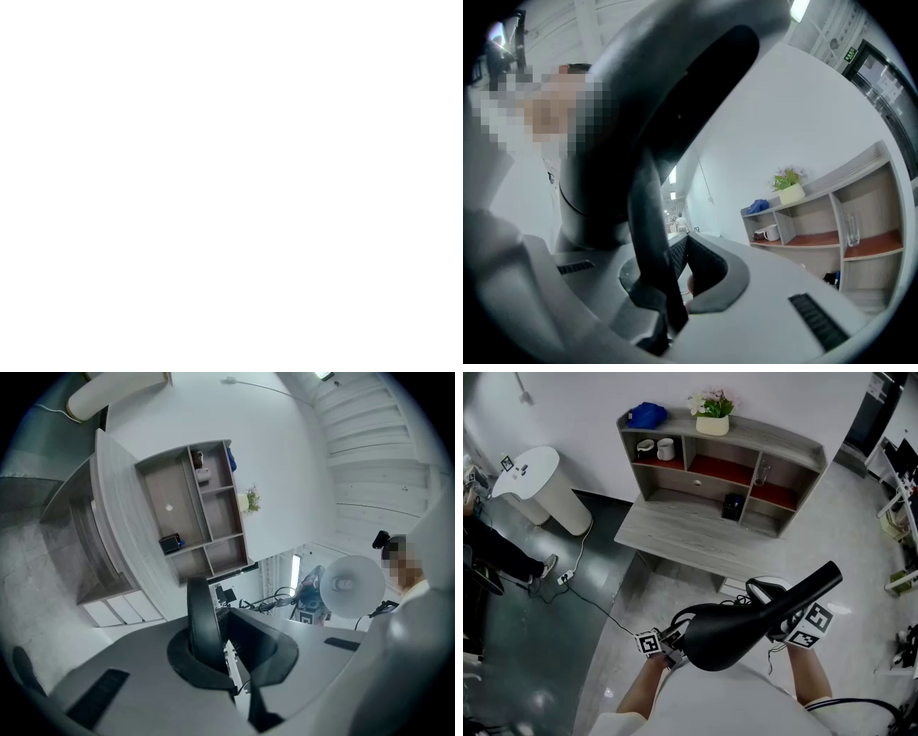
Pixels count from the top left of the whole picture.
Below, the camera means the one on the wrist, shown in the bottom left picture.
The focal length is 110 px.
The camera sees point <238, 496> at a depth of 640 mm.
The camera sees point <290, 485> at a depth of 801 mm.
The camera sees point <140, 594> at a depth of 384 mm.
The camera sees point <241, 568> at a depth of 822 mm.
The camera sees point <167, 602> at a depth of 538 mm.
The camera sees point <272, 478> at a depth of 756 mm.
